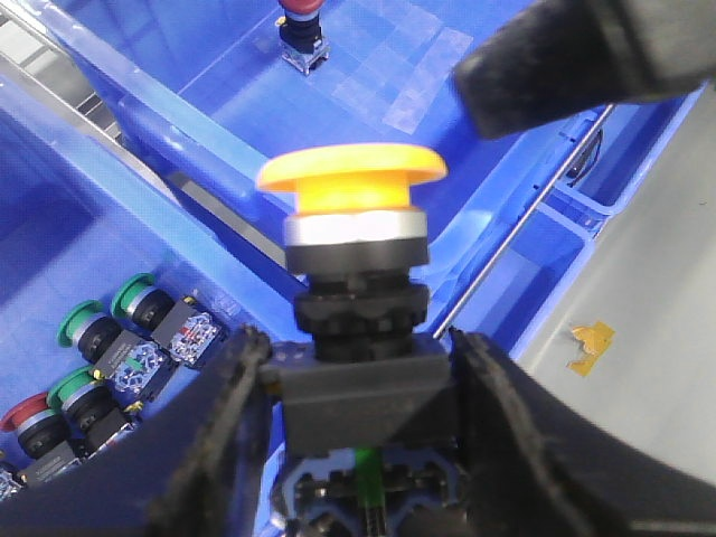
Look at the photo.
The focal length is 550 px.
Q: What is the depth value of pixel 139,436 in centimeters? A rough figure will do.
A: Maybe 7 centimeters.
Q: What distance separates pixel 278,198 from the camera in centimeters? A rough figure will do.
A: I'd estimate 29 centimeters.
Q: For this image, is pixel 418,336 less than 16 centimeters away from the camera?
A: Yes
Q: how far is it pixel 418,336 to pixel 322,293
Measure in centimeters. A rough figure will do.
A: Looks like 2 centimeters.
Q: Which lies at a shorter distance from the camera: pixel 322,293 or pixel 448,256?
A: Pixel 322,293, by the look of it.
